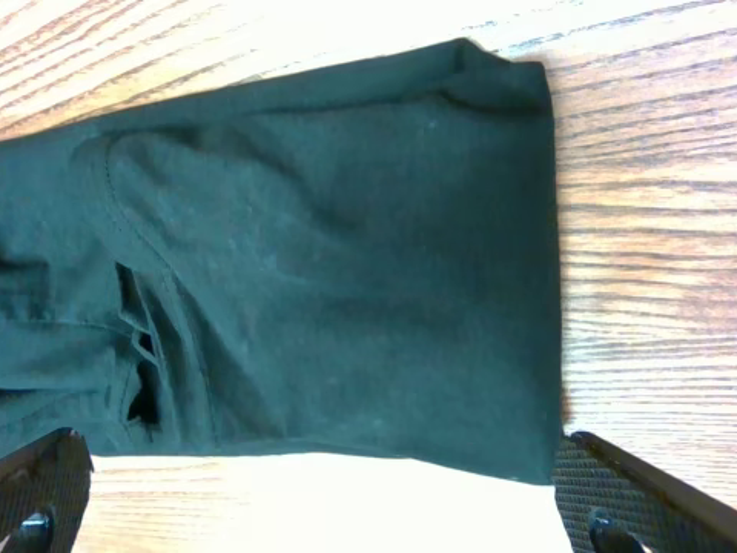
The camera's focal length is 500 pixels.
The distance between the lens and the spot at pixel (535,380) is 0.212 metres.
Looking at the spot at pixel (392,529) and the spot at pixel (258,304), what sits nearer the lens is the spot at pixel (258,304).
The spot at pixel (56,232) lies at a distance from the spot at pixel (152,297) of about 0.061 metres.
